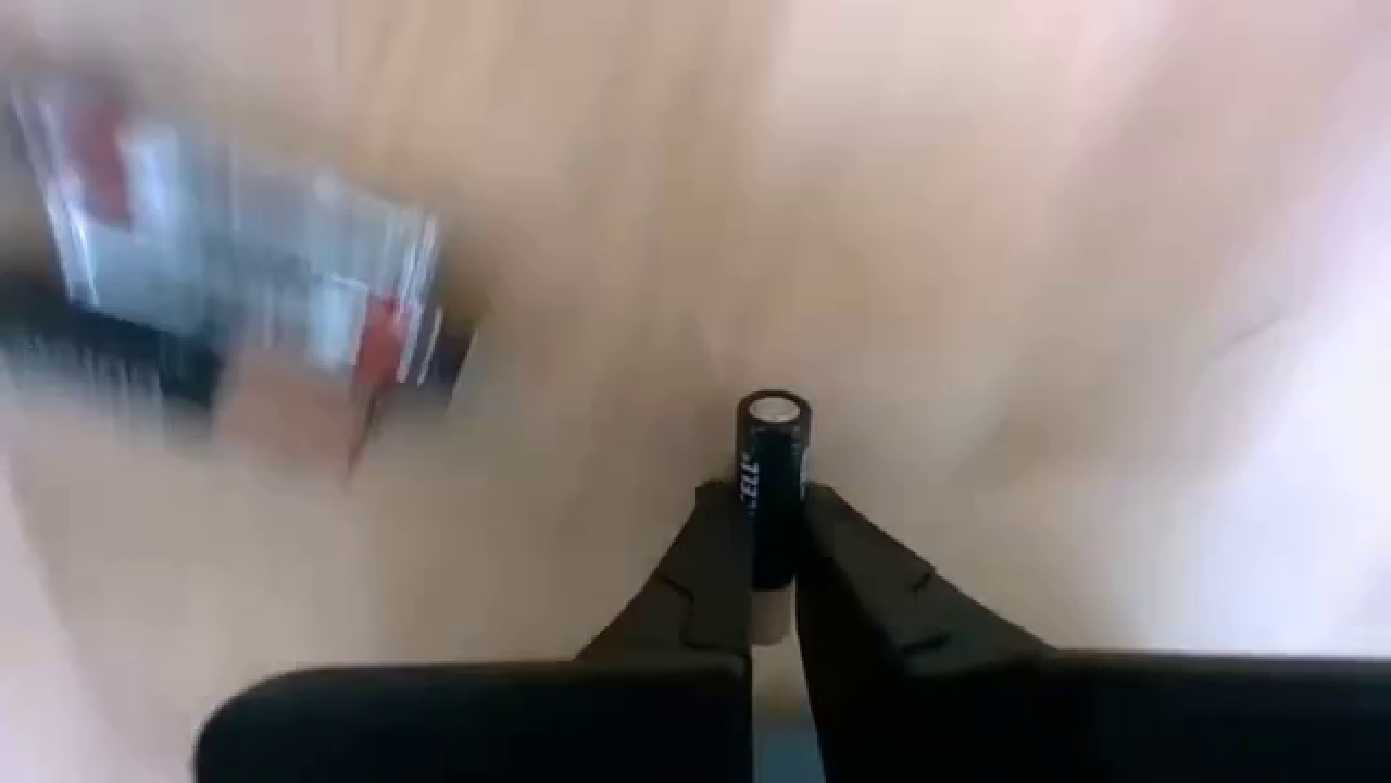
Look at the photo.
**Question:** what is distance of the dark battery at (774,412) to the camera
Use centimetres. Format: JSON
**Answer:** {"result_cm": 9.7}

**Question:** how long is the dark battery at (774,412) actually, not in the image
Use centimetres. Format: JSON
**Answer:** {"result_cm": 2.7}

